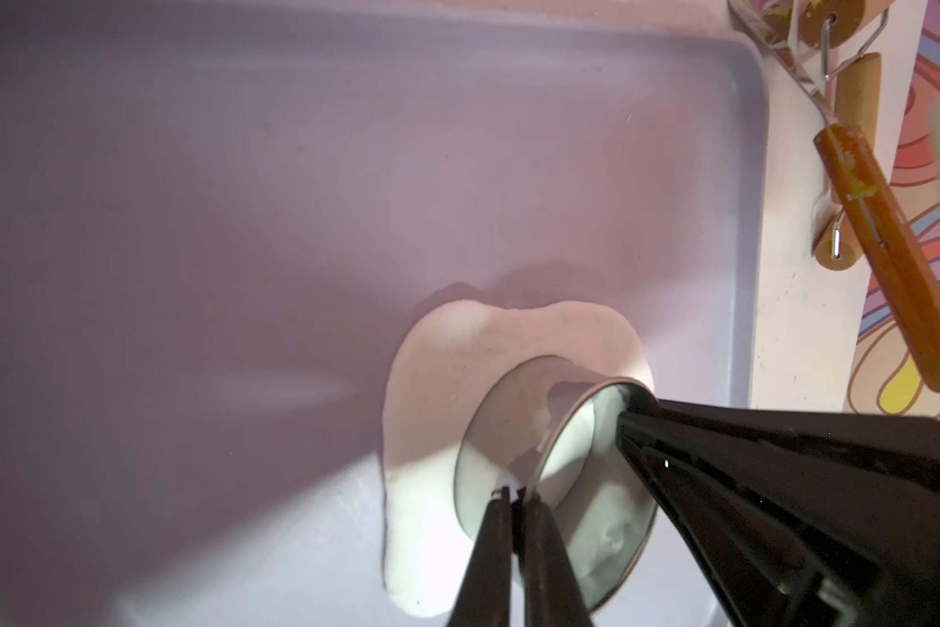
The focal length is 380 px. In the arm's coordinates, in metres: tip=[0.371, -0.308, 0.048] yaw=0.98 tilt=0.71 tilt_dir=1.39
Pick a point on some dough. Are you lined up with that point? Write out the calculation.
Dough: at (440, 376)
Going straight down, the gripper lands at: (449, 460)
Gap right in the image ≈ -0.003 m
Gap up in the image ≈ 0.027 m
Image right, in the arm's axes = (cos(yaw), sin(yaw)) = (cos(0.98), sin(0.98)) = (0.557, 0.830)
Image up, in the arm's axes = (-sin(yaw), cos(yaw)) = (-0.830, 0.557)
Move = gap right × image right + gap up × image up = -0.003 × (0.557, 0.830) + 0.027 × (-0.830, 0.557) = (-0.024, 0.013) m
Goal = tip + move = (0.371, -0.308) + (-0.024, 0.013) = (0.347, -0.295) m
Length of the move = √((-0.024)² + 0.013²) = 0.027 m
Lined up (within 0.02 m)? 0.027 ≥ 0.02, so no
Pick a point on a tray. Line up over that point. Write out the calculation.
Tray: at (207, 212)
Going straight down, the gripper lands at: (449, 460)
Gap right in the image ≈ -0.052 m
Gap up in the image ≈ 0.071 m
Image right, in the arm's axes = (cos(yaw), sin(yaw)) = (cos(0.98), sin(0.98)) = (0.557, 0.830)
Image up, in the arm's axes = (-sin(yaw), cos(yaw)) = (-0.830, 0.557)
Move = gap right × image right + gap up × image up = -0.052 × (0.557, 0.830) + 0.071 × (-0.830, 0.557) = (-0.088, -0.004) m
Goal = tip + move = (0.371, -0.308) + (-0.088, -0.004) = (0.283, -0.312) m
Length of the move = √((-0.088)² + (-0.004)²) = 0.088 m
Already lined up (within 0.02 m)? 0.088 ≥ 0.02, so no
